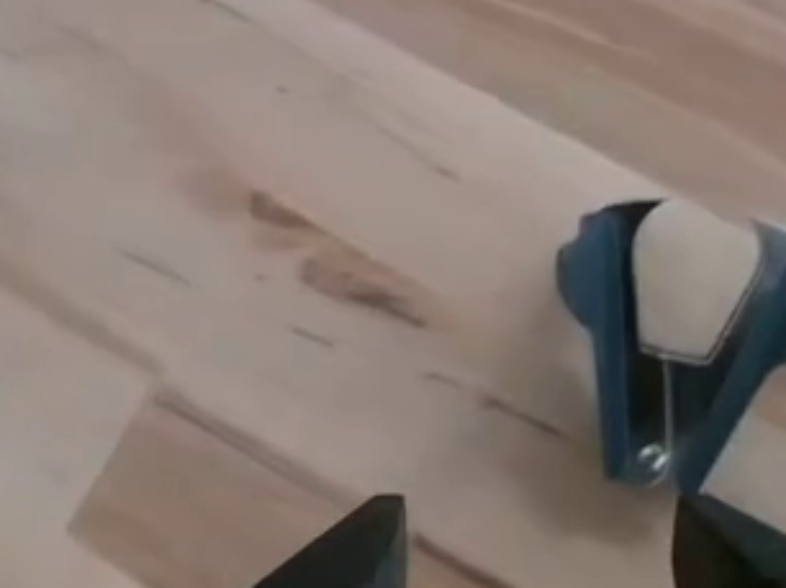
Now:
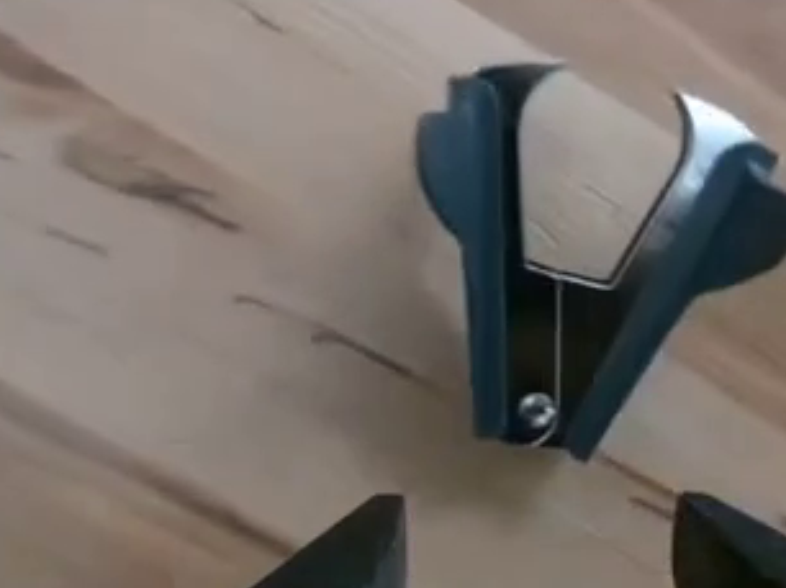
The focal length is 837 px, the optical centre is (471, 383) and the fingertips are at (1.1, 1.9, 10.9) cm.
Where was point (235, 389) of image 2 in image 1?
[428, 444]
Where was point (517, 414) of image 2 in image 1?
[638, 461]
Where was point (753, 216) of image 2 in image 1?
out of view
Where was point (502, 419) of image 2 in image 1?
[625, 465]
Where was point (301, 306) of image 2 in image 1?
[475, 381]
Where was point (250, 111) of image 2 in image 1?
[434, 238]
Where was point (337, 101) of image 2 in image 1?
[499, 227]
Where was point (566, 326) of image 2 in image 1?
[674, 394]
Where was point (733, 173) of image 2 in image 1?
out of view
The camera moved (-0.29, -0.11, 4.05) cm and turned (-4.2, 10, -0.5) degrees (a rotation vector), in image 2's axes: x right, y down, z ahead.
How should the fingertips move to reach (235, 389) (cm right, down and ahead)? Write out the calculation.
Match in image 1: (428, 444)
Lens distortion: too large to triangulate
Depth by eye ≈ 13.1 cm
Right of the camera = (x - centre x) · depth / focal length = (235 - 471) · 13.1 / 837 = -3.7 cm
Down from the camera = (y - centre y) · depth / focal length = (389 - 383) · 13.1 / 837 = 0.1 cm
From the fingertips = (right, down, depth) - fingertips = (-3.7, 0.1, 13.1) - (1.1, 1.9, 10.9) = (-4.8, -1.8, 2.2) cm
If I closed now, would that point be between the fingertips? no
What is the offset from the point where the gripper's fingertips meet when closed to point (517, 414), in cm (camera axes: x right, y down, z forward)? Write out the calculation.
Match in image 1: (638, 461)
Lens distortion: small
With the camera's turn undone = (638, 461) rotated by (4.2, -10, 0.5) degrees = (489, 399)
Disparity in x = 489 - 517 = -28 px
Pixels from centre = 489 - 471 = 18 px
Depth = (focal length · move right - pixels from centre · move ahead) / disparity = (837 · (-0.29) - 18 · 4.05) / (-28) = (-242.73 - 72.9) / (-28) = -315.63 / (-28) = 11.3 cm
Right of the camera = (x - centre x) · depth / focal length = (517 - 471) · 11.3 / 837 = 0.6 cm
Down from the camera = (y - centre y) · depth / focal length = (414 - 383) · 11.3 / 837 = 0.4 cm
From the fingertips = (right, down, depth) - fingertips = (0.6, 0.4, 11.3) - (1.1, 1.9, 10.9) = (-0.5, -1.5, 0.4) cm
If I closed now, would that point be between the fingertips? maybe
